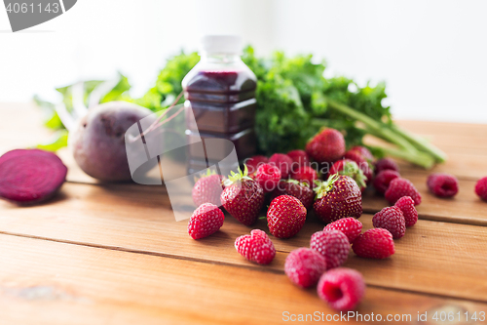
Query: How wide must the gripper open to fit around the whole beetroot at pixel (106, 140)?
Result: 0.064 metres
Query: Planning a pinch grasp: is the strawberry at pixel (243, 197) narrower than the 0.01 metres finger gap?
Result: no
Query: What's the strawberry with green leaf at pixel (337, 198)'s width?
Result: 0.033 metres
